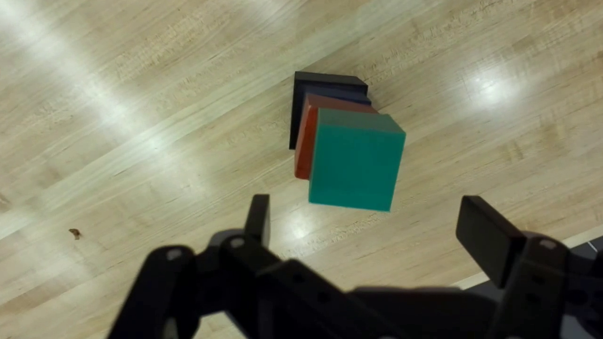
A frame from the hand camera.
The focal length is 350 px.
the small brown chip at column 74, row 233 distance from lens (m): 0.445
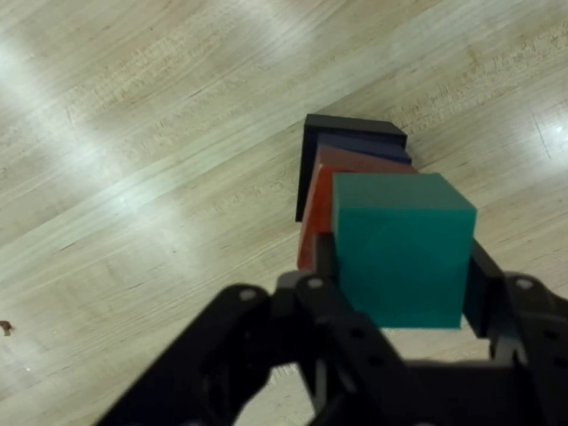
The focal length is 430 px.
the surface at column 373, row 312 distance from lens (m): 0.148
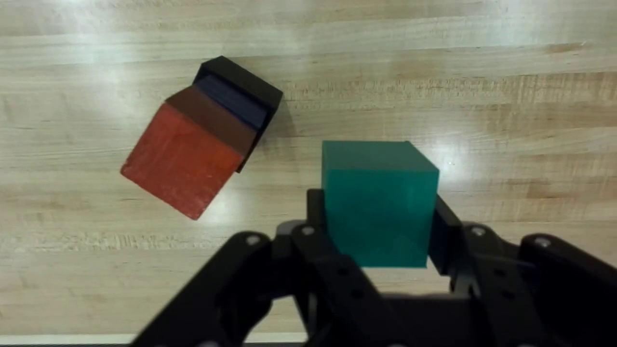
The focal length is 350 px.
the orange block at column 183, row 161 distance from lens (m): 0.185
